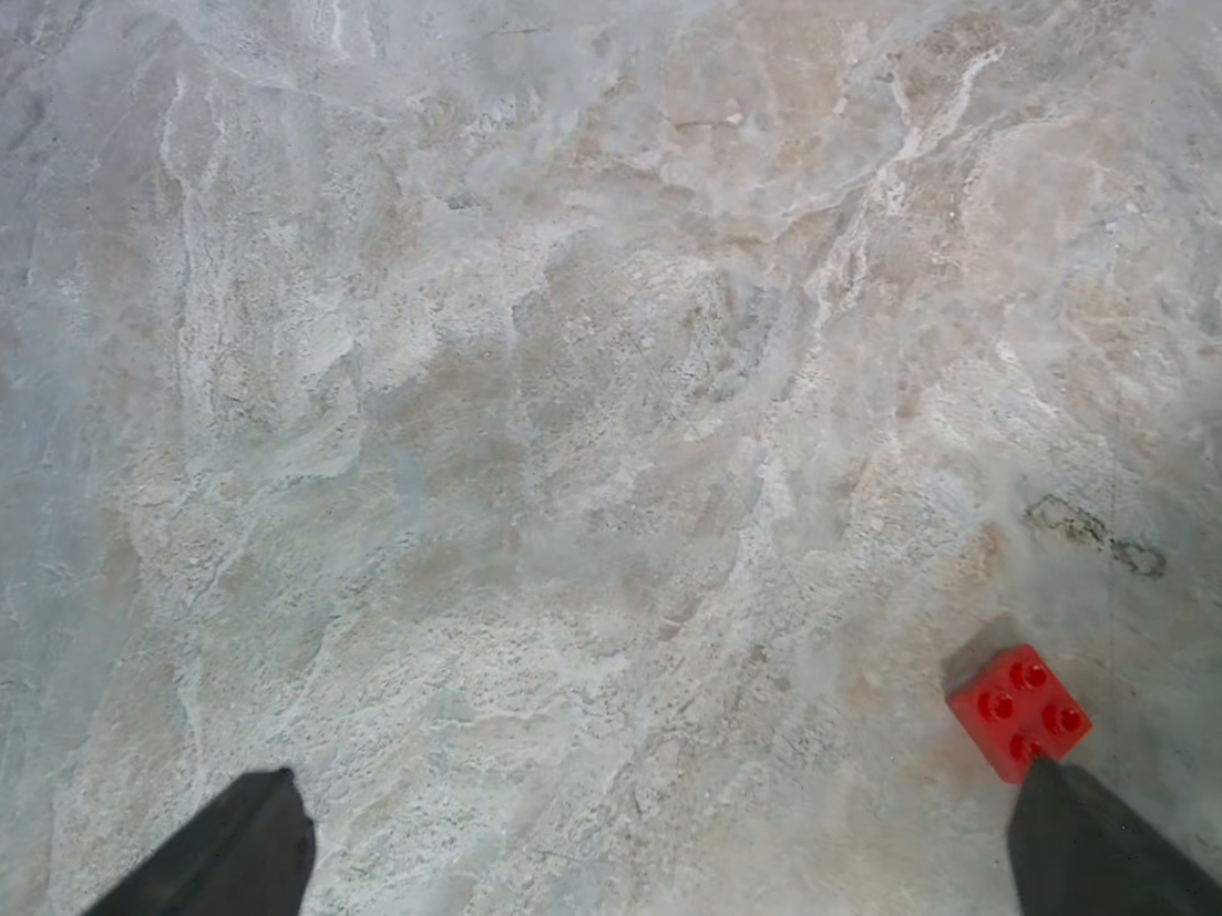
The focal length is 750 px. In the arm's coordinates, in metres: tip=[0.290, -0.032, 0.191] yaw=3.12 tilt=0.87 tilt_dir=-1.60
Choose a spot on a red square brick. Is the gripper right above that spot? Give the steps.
Red square brick: pixel (1017, 714)
Going straight down, the gripper lands at: (653, 746)
Gap right in the image ≈ 0.128 m
Gap up in the image ≈ 0.009 m
Image right, in the arm's axes = (cos(yaw), sin(yaw)) = (cos(3.12), sin(3.12)) = (-1.000, 0.022)
Image up, in the arm's axes = (-sin(yaw), cos(yaw)) = (-0.022, -1.000)
Move = gap right * image right + gap up * image up = 0.128 * (-1.000, 0.022) + 0.009 * (-0.022, -1.000) = (-0.128, -0.006) m
New position = tip + move = (0.290, -0.032) + (-0.128, -0.006) = (0.162, -0.038) m
Length of the move = sqrt((-0.128)^2 + (-0.006)^2) = 0.128 m
Lined up (within 0.02 m)? 0.128 >= 0.02, so no
